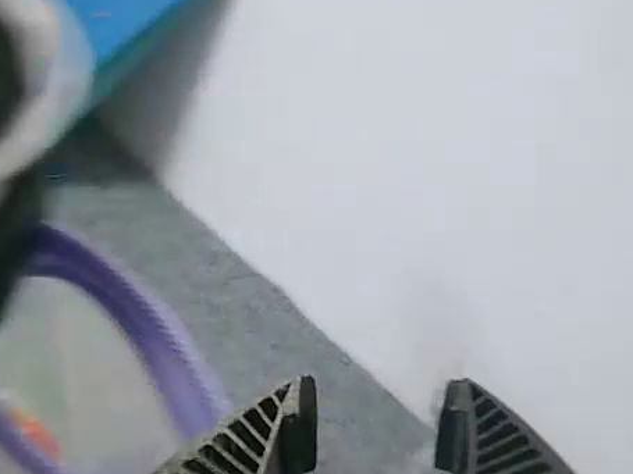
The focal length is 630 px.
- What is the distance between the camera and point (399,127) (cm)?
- 46.2 centimeters
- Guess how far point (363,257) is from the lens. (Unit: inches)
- 19.9 inches
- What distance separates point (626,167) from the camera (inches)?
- 14.7 inches
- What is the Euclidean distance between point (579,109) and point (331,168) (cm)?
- 19.5 centimeters
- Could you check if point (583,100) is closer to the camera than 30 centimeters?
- nope
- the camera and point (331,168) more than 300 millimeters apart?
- yep
